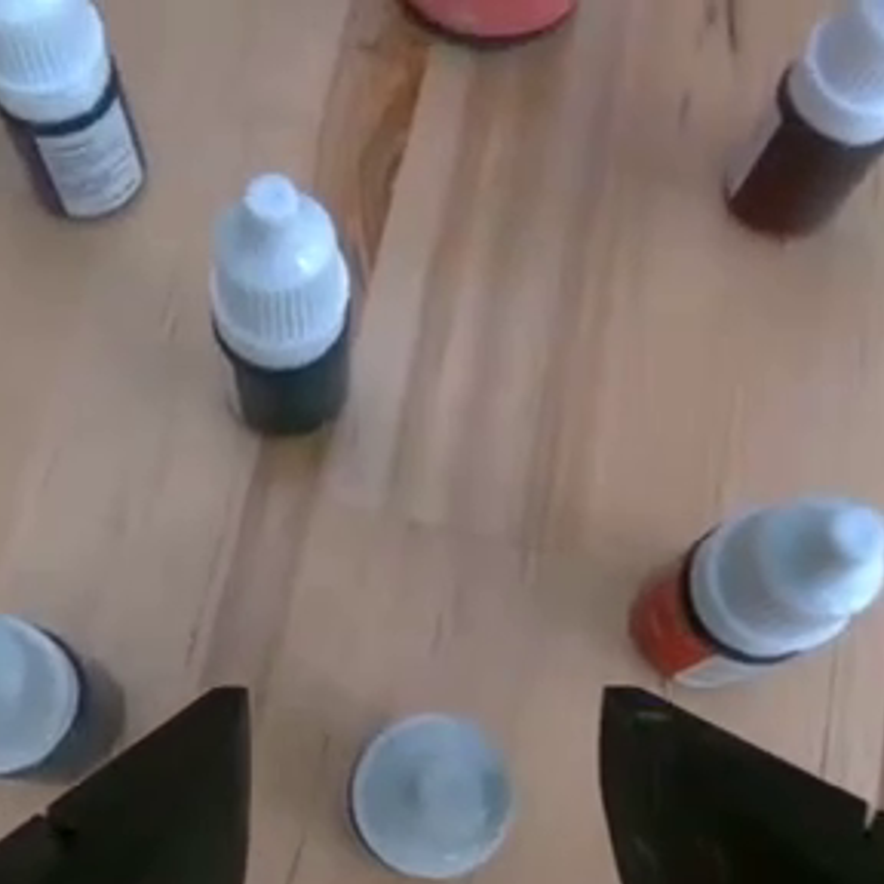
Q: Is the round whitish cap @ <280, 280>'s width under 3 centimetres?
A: Yes.
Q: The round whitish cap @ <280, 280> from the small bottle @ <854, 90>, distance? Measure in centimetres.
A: Roughly 8.5 centimetres.
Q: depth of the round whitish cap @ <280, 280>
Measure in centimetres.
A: Roughly 11.7 centimetres.
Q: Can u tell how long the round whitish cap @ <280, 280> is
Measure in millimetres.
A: Roughly 24 millimetres.
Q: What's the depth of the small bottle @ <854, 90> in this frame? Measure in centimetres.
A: Roughly 13.4 centimetres.
